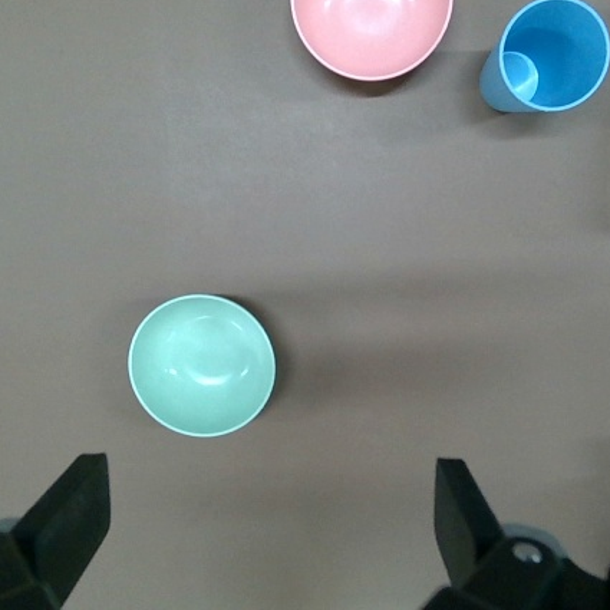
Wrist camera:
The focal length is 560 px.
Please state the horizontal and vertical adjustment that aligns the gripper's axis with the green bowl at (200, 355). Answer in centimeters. 9.8 centimeters to the left / 7.2 centimeters down
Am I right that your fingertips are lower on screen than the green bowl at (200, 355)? Yes
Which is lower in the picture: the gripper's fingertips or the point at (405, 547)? The point at (405, 547)
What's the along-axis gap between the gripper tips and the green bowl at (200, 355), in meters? Approx. 0.384 meters
